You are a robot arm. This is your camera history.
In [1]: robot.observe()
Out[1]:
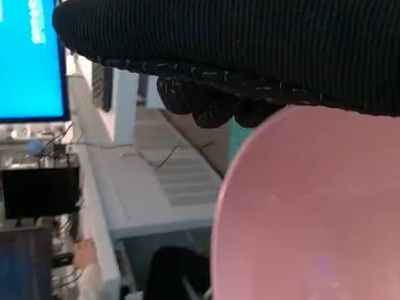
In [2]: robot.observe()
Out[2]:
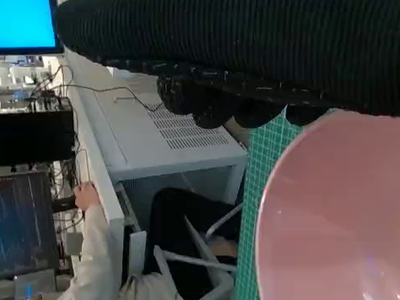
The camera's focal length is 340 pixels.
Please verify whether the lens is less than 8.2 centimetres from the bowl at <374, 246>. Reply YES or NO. NO.
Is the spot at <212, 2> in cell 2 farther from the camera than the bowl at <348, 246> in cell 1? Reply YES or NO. NO.
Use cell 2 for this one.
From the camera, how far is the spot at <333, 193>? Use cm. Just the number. 16.0
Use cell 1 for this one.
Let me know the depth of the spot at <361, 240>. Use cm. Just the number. 17.0
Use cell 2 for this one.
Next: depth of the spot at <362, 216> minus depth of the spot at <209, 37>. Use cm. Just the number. 9.4
